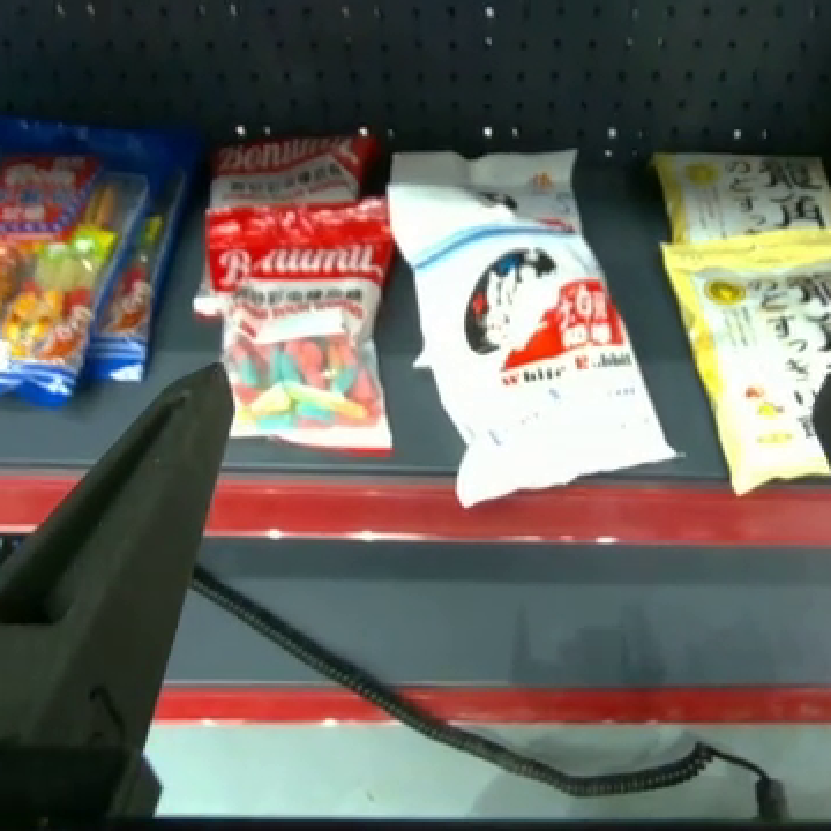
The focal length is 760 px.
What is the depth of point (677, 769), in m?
0.808
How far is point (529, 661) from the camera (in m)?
0.766
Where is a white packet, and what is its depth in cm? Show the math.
Location: (532, 361)
Edge pixels: (499, 204), (567, 480)
Size in the image = sqrt((567 - 499)^2 + (480 - 204)^2) = 284 px
Physical size: about 17.7 cm
Distance = focal length * physical size / size in the image = 760 * 17.7 / 284 = 47.4 cm
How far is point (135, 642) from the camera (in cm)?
8.9
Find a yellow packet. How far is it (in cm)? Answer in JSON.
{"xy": [779, 324], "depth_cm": 48.7}
